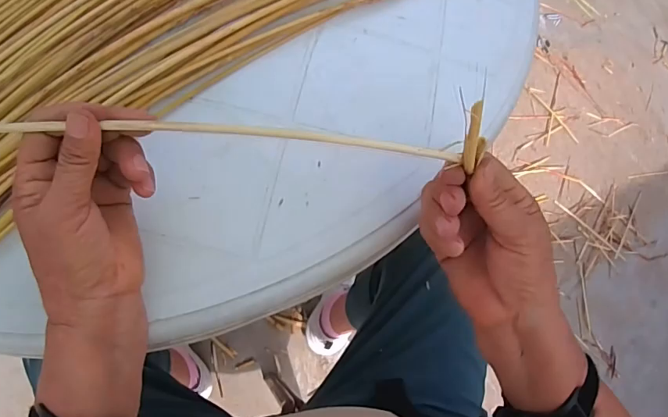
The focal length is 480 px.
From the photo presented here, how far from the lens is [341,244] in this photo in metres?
0.313

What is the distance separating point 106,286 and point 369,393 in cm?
31.6

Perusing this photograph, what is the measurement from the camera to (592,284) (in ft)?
3.819

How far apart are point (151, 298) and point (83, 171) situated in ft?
0.316

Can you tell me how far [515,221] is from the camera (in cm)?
26.2

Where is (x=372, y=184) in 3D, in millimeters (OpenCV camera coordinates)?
(26, -17, 328)

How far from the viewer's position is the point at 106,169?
251 millimetres

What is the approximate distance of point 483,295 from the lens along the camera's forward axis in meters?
0.285

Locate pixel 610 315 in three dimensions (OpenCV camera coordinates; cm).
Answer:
(76.1, 28.0, 114.0)

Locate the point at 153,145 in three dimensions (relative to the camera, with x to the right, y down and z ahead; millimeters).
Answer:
(-119, -43, 301)

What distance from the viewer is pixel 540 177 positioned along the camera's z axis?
1216 mm

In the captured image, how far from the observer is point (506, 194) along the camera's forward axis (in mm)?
277

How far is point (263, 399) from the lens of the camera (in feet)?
2.999

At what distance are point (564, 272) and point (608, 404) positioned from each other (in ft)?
3.112

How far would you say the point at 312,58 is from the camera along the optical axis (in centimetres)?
34.9

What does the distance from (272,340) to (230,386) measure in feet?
0.428
